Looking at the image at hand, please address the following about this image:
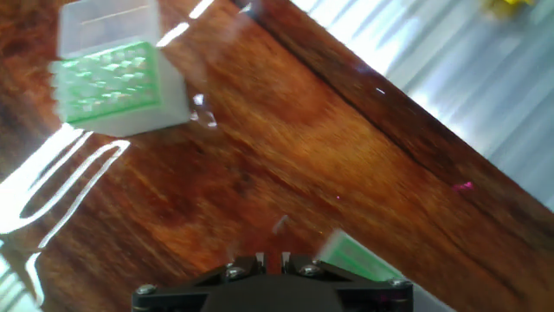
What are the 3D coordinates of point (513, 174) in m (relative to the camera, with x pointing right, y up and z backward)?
(0.334, -0.031, -0.561)

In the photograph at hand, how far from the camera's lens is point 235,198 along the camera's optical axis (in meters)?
0.592

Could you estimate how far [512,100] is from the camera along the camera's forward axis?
0.572 m

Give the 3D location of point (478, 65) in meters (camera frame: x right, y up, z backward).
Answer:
(0.294, 0.129, -0.582)

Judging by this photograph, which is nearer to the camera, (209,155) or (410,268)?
(410,268)

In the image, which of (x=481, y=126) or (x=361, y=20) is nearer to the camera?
(x=481, y=126)

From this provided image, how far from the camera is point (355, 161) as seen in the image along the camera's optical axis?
1.908 feet

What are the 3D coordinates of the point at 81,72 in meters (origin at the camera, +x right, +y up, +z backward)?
(-0.247, 0.100, -0.490)

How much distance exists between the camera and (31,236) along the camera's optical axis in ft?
2.012

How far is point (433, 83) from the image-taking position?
586 millimetres

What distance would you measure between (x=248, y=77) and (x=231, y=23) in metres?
0.093

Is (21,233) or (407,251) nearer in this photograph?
(407,251)

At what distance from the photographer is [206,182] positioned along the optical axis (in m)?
0.599

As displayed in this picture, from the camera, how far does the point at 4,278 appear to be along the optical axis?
60.8 centimetres

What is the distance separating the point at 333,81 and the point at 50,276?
52.7 centimetres

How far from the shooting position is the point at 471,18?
591 mm

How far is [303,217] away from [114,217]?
291 mm

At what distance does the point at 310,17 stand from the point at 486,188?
0.364 meters

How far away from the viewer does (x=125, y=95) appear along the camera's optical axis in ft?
1.614

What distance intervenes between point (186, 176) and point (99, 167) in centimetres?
14.1

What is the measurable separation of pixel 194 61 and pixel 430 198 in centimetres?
41.5
